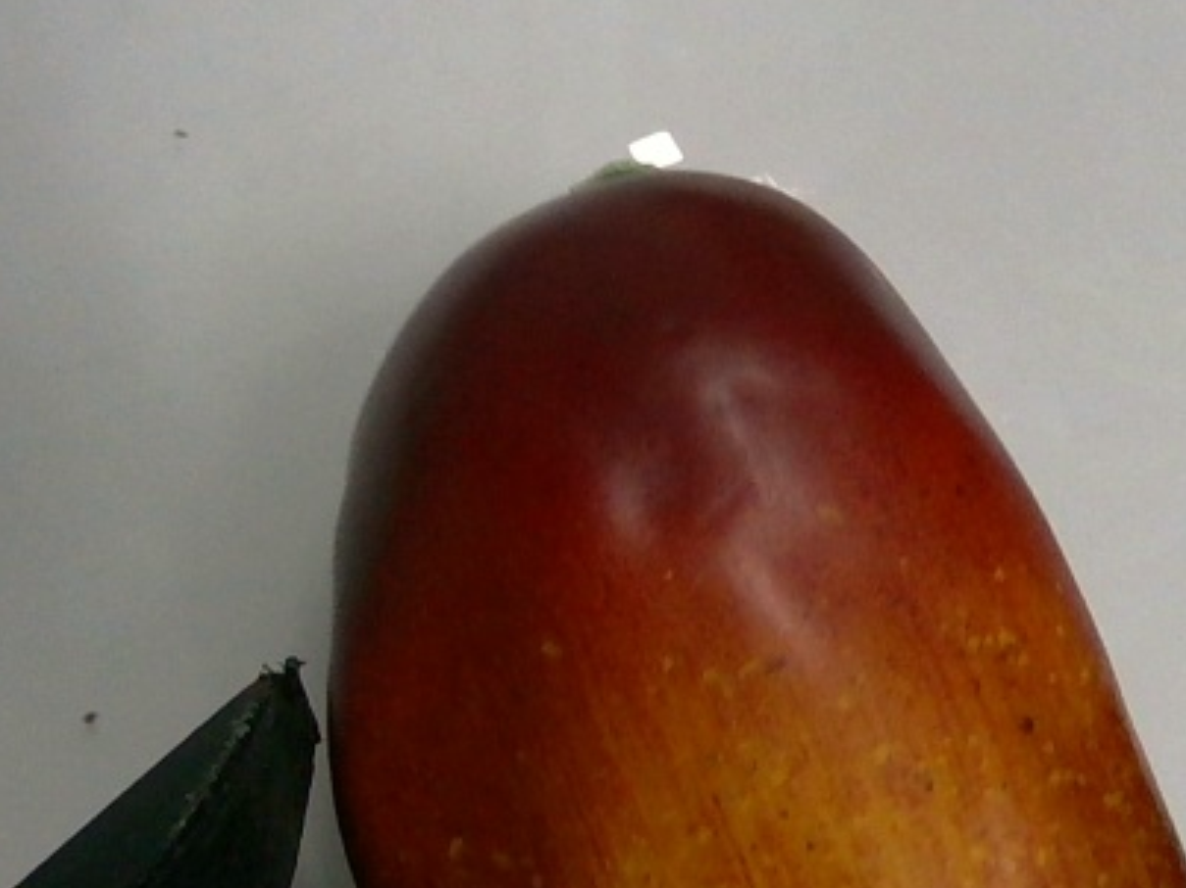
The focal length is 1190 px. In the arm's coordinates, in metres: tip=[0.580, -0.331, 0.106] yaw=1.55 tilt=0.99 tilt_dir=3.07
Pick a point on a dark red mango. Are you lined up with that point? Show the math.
Dark red mango: at (769, 689)
Going straight down, the gripper lands at: (783, 686)
Offset right in the picture ≈ -0.005 m
Offset up in the picture ≈ -0.006 m
Picture right, in the arm's axes = (cos(yaw), sin(yaw)) = (cos(1.55), sin(1.55)) = (0.021, 1.000)
Picture up, in the arm's axes = (-sin(yaw), cos(yaw)) = (-1.000, 0.021)
Move = offset right · picture right + offset up · picture up = -0.005 · (0.021, 1.000) + (-0.006) · (-1.000, 0.021) = (0.006, -0.005) m
Target = tip + move = (0.580, -0.331) + (0.006, -0.005) = (0.586, -0.336) m
Distance to move = √(0.006² + (-0.005)²) = 0.008 m
Lined up (within 0.02 m)? 0.008 < 0.02, so yes
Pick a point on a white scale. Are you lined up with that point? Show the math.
White scale: at (66, 127)
Going straight down, the gripper lands at: (783, 686)
Offset right in the picture ≈ -0.089 m
Offset up in the picture ≈ 0.084 m
Picture right, in the arm's axes = (cos(yaw), sin(yaw)) = (cos(1.55), sin(1.55)) = (0.021, 1.000)
Picture up, in the arm's axes = (-sin(yaw), cos(yaw)) = (-1.000, 0.021)
Move = offset right · picture right + offset up · picture up = -0.089 · (0.021, 1.000) + 0.084 · (-1.000, 0.021) = (-0.086, -0.087) m
Target = tip + move = (0.580, -0.331) + (-0.086, -0.087) = (0.494, -0.418) m
Distance to move = √((-0.086)² + (-0.087)²) = 0.122 m
Lined up (within 0.02 m)? 0.122 ≥ 0.02, so no
